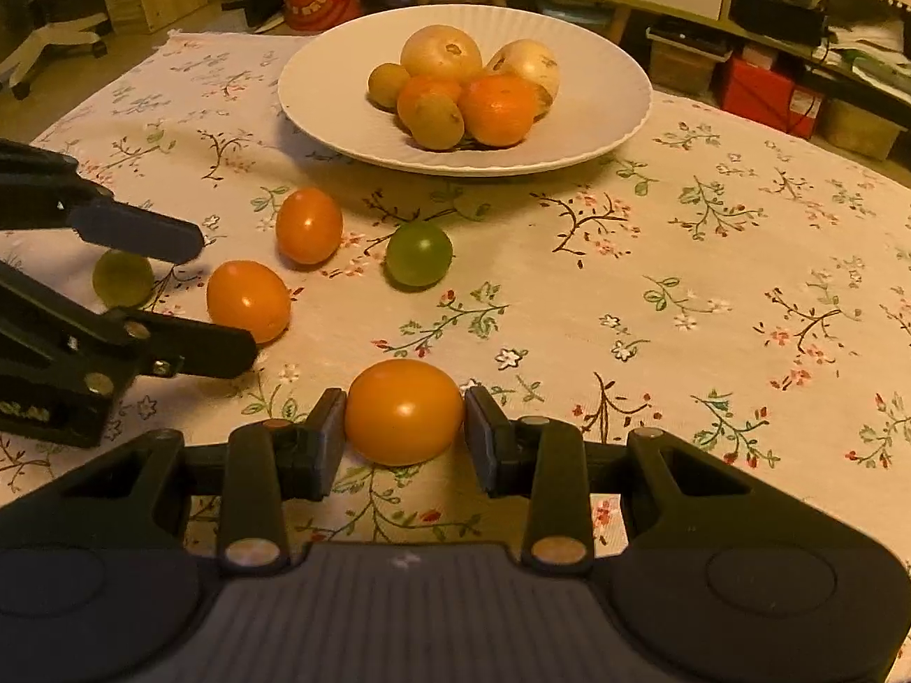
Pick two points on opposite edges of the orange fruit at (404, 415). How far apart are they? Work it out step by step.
True size ≈ 3.1 cm
Opposite edges: (404, 358), (404, 466)
Apparent size = 466 − 358 = 108 px
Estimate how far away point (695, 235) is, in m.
0.223
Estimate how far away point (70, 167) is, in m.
0.169
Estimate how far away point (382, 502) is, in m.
0.151
